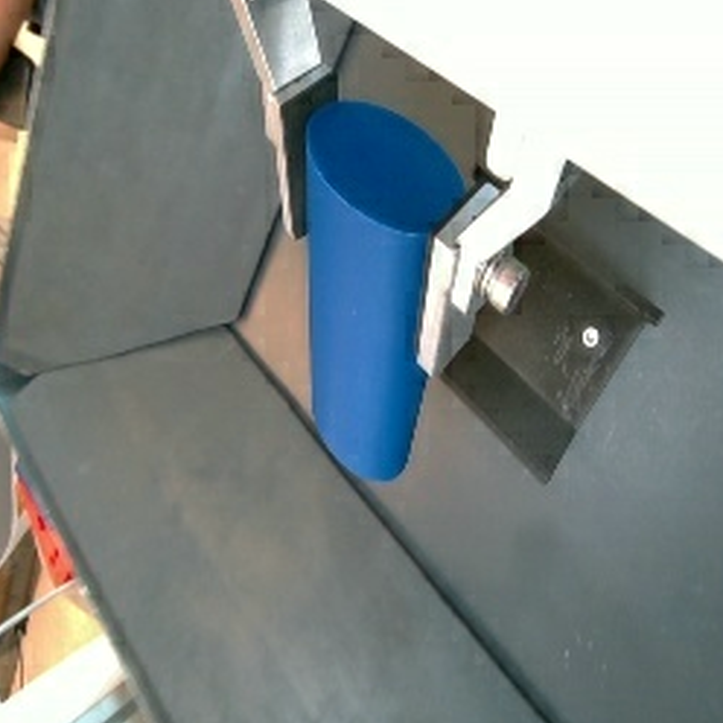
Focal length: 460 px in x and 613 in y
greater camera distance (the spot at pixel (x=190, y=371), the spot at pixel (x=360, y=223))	the spot at pixel (x=190, y=371)
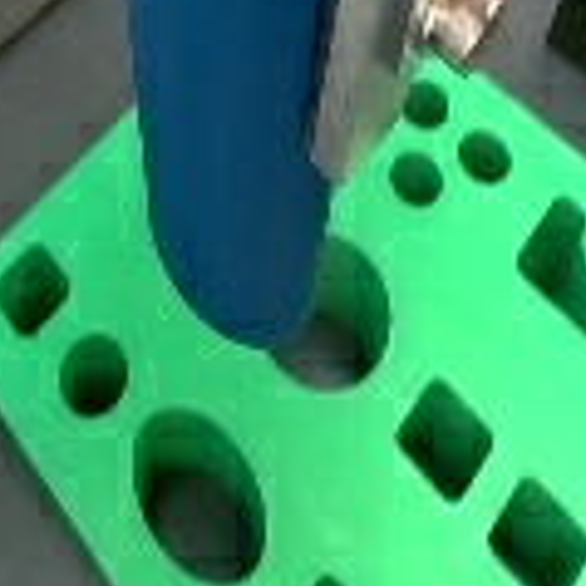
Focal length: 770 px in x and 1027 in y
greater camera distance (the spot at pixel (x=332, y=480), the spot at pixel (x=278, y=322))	the spot at pixel (x=332, y=480)
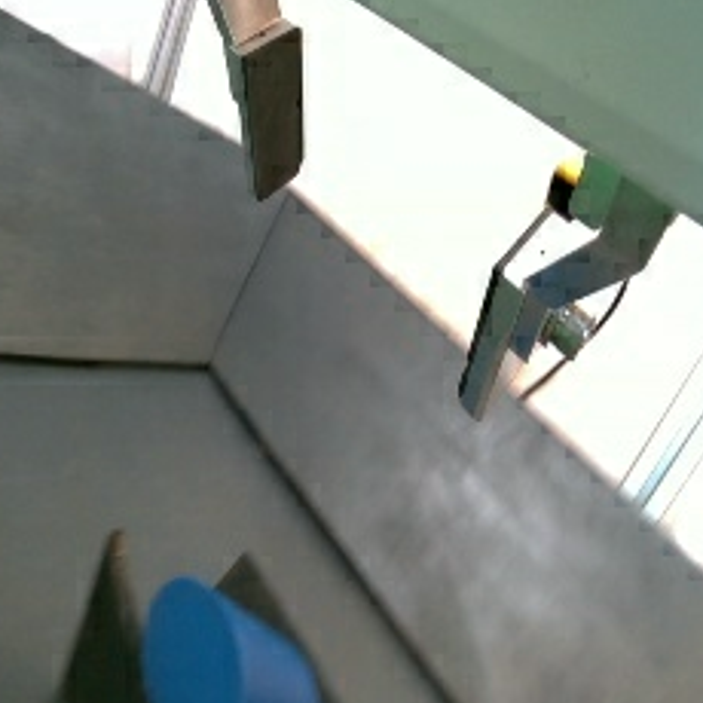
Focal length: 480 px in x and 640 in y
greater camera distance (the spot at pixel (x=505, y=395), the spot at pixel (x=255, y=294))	the spot at pixel (x=255, y=294)
